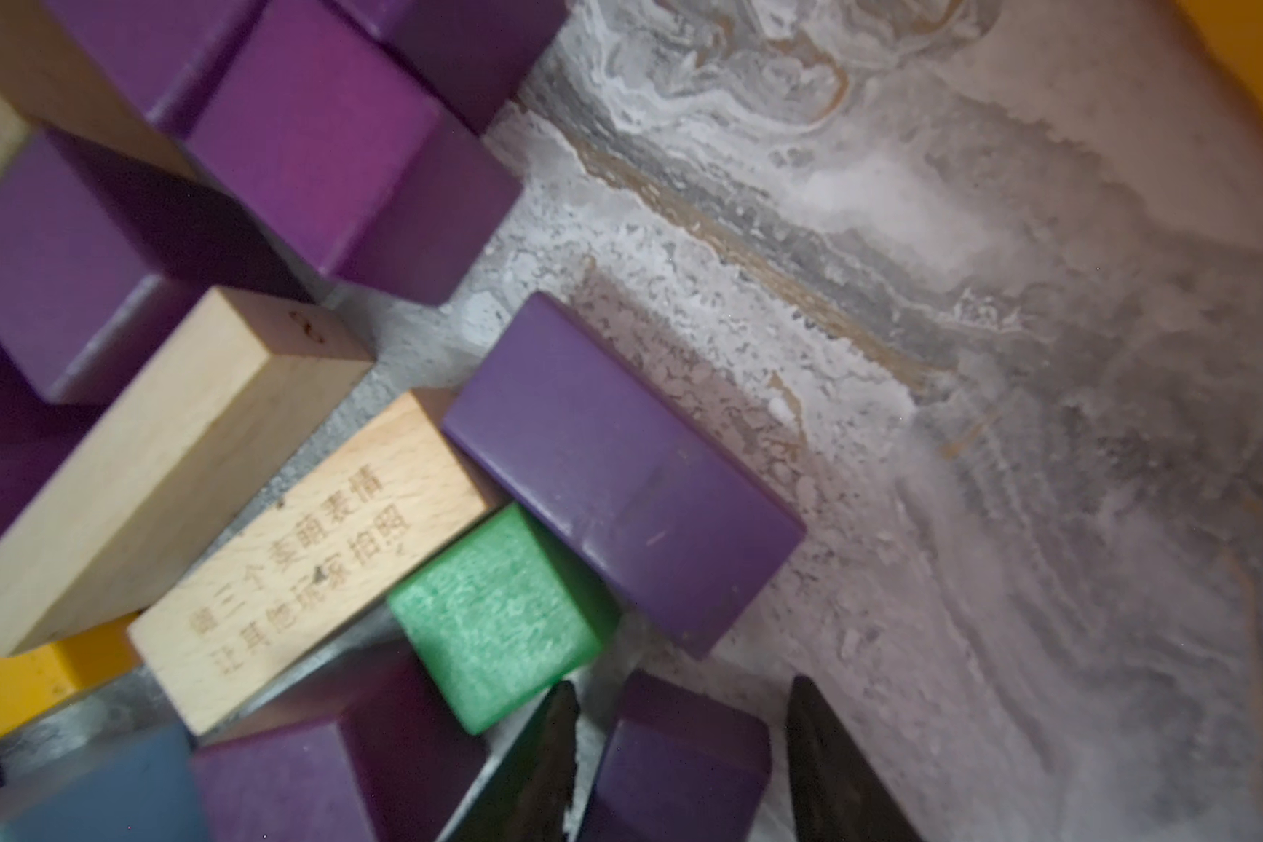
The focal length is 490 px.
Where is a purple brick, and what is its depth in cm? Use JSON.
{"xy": [674, 778], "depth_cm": 8.1}
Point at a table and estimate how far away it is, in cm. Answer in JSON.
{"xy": [1033, 379], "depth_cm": 9.0}
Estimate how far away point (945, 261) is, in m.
0.091
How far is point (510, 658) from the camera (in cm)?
8.7
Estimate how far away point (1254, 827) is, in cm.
9.1
